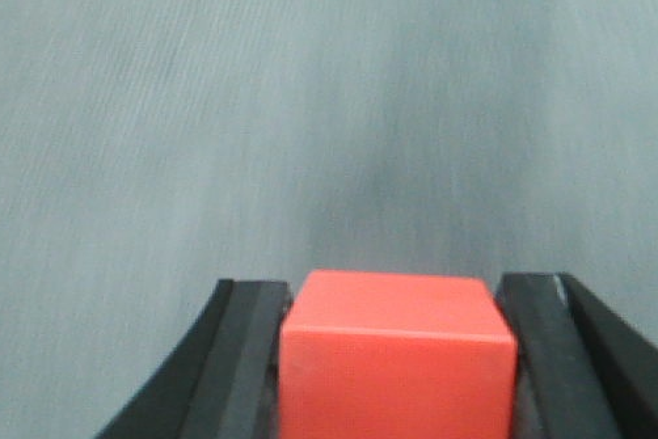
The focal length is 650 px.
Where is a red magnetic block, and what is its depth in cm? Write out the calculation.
Pixel: (396, 363)
Opposite edges: (279, 375), (514, 375)
Size in the image = 514 - 279 = 235 px
Physical size ≈ 3.4 cm
Depth = focal length · physical size / size in the image = 650 · 3.4 / 235 = 9.4 cm
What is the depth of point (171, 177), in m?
0.239
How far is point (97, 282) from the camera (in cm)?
22.8
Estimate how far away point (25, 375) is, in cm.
21.8
